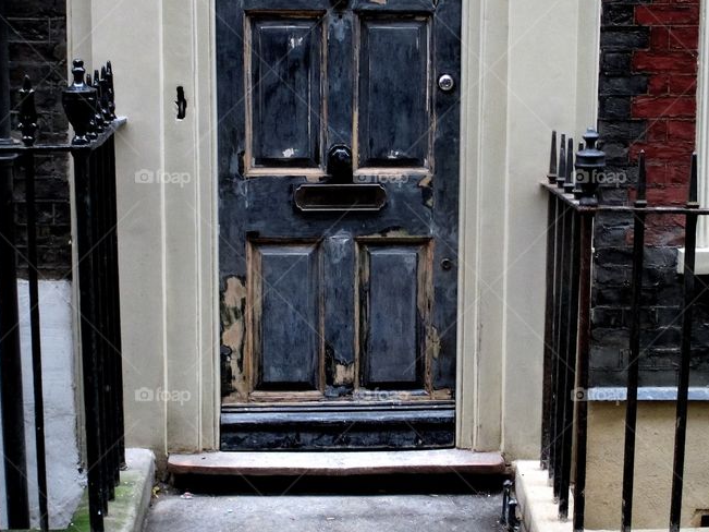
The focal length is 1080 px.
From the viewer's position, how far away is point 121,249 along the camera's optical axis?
4.36 m

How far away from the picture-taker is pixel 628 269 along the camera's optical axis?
4.53 m

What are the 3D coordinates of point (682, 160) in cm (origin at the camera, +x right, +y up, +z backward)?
(136, 43, -445)

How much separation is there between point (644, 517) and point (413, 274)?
1434 millimetres

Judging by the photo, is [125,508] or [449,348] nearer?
[125,508]

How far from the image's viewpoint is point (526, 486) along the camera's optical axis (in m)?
4.15

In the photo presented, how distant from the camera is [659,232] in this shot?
4.53 meters

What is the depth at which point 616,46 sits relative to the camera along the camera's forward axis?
4384mm

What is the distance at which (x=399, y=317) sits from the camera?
4.67 m

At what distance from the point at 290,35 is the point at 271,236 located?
33.3 inches

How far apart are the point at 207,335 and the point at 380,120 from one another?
116 centimetres

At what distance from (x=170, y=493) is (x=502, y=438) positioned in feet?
4.61

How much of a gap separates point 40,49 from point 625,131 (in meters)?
2.40

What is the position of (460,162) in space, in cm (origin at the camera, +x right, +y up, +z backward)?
(45, 44, -456)

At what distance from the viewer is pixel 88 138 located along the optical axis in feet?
11.6

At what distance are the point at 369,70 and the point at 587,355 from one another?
1613 mm

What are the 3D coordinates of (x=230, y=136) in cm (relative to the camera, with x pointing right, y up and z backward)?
(-52, 54, -453)

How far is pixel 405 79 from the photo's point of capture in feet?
14.8

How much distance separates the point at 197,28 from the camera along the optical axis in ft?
14.4
